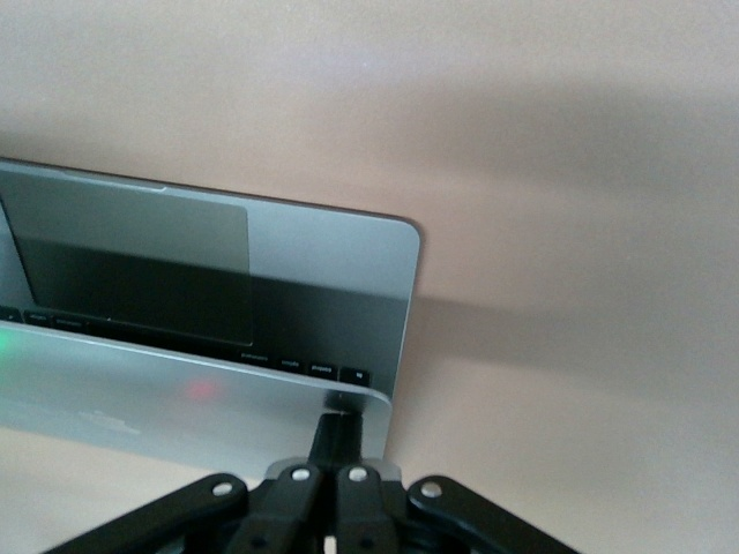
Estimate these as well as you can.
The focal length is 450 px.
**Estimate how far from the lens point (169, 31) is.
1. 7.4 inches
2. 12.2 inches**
1

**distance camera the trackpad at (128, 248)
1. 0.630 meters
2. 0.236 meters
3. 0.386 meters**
2

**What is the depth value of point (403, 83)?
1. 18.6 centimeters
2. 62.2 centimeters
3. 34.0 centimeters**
1

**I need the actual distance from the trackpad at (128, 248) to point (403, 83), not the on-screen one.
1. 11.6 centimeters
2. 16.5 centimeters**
2

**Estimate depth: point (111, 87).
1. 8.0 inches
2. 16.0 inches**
1

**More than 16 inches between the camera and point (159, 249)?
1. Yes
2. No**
2

